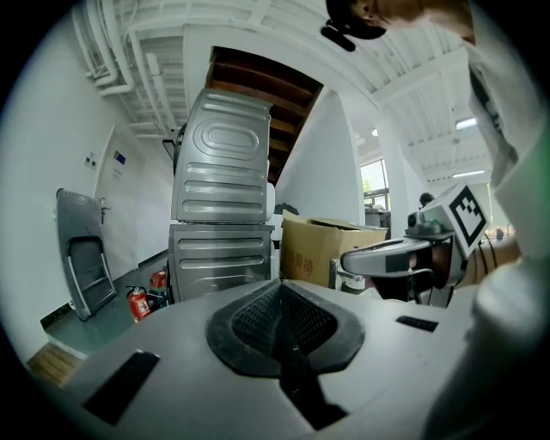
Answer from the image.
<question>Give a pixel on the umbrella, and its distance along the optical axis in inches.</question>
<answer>I can't find the umbrella in this picture.</answer>
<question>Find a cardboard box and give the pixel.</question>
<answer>[323, 250]</answer>
